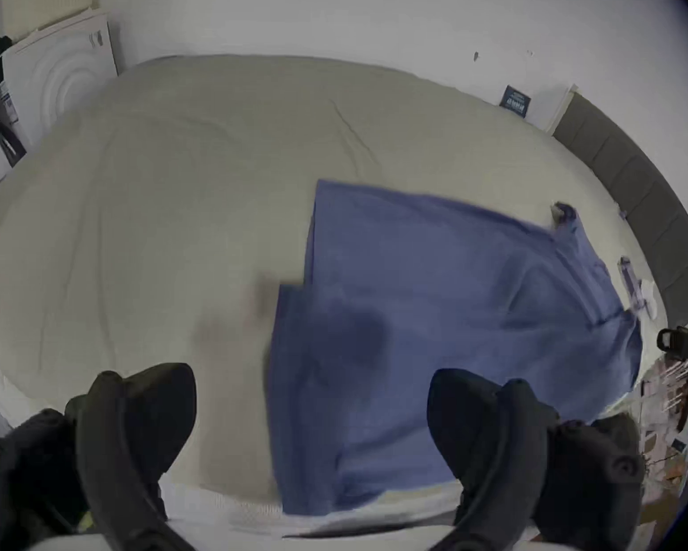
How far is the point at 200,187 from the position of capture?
0.25 metres

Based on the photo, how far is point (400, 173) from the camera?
1.087 feet

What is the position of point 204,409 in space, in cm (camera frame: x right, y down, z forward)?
(-9.9, 10.2, 15.1)

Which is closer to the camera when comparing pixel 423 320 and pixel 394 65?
pixel 423 320

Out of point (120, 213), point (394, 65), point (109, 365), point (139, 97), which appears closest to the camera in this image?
point (109, 365)

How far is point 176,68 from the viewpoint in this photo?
1.619 feet

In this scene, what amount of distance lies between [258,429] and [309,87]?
627mm

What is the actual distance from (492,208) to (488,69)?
0.99 metres

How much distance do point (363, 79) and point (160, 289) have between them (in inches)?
29.43

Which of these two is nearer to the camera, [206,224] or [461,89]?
[206,224]

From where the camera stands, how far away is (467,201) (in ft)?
1.09

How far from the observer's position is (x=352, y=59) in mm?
755

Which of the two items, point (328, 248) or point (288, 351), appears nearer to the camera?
point (288, 351)

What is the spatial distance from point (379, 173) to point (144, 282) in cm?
30.8

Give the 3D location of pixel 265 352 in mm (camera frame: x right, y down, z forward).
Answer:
(-59, 60, 183)

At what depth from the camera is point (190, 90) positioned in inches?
15.31

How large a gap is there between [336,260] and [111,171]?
34.9 cm

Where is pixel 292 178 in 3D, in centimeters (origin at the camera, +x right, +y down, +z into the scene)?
(-6.0, -11.6, 28.2)

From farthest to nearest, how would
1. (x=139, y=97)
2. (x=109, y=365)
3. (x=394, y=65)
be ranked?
(x=394, y=65)
(x=139, y=97)
(x=109, y=365)

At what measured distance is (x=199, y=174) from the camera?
0.849 ft

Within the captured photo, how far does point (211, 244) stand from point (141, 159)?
213 millimetres

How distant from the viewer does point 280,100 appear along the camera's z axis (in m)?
0.40

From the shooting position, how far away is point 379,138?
1.231 feet
